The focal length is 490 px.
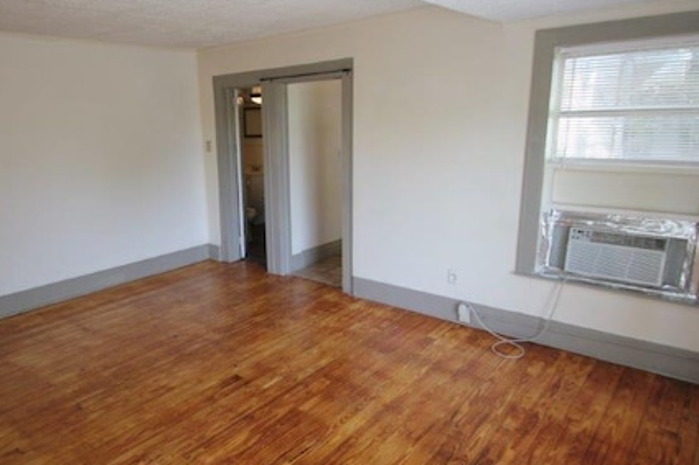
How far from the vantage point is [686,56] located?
3.09 meters

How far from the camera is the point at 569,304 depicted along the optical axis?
3648 mm

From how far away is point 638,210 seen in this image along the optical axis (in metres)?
3.34

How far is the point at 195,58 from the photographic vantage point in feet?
17.9

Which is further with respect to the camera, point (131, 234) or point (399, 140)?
point (131, 234)

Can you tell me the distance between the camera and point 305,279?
520 cm

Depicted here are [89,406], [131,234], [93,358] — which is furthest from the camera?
[131,234]

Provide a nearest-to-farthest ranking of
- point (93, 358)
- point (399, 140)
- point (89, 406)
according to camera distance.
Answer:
1. point (89, 406)
2. point (93, 358)
3. point (399, 140)

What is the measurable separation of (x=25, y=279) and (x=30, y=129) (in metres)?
1.37

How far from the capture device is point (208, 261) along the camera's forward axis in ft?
19.2

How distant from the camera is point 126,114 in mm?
4854

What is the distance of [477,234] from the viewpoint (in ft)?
12.9

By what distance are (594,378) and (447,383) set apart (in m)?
0.94

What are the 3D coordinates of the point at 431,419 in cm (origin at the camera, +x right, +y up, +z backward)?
(44, -105, -280)

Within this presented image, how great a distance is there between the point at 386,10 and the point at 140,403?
3303 millimetres

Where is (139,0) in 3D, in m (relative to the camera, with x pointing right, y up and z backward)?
(-1.37, 1.51, -3.05)

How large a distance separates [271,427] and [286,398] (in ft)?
1.00

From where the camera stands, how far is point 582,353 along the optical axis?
3629 mm

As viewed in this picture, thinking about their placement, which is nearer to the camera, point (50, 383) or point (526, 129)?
point (50, 383)

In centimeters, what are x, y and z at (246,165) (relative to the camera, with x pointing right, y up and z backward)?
(-152, 97, -699)

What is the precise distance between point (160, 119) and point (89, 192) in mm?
1144

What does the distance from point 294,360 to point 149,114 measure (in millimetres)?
3255

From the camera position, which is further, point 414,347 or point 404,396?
point 414,347
